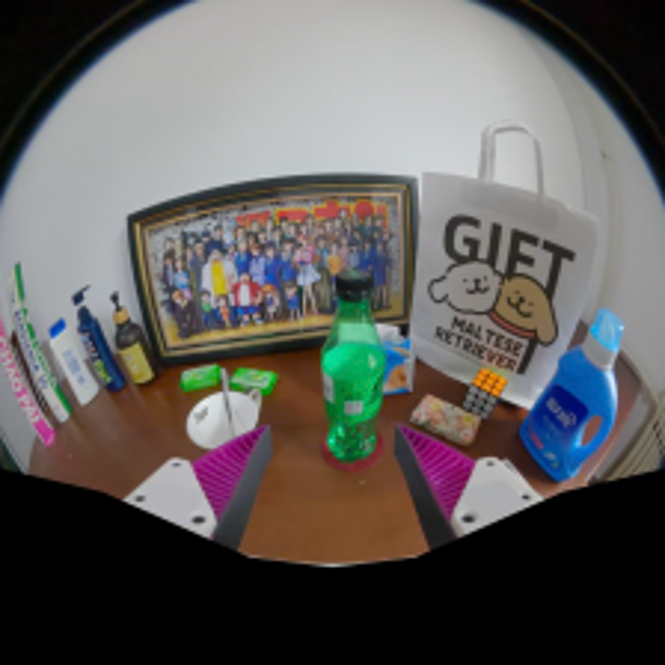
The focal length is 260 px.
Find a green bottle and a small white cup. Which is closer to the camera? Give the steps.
Green bottle: pixel (354, 357), depth ≈ 22.8 cm
Small white cup: pixel (209, 426), depth ≈ 30.1 cm
Compare the depths: 22.8 < 30.1
Closer to the camera: green bottle
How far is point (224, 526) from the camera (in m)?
0.065
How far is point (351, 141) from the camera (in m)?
0.451
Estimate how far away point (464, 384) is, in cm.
43.5
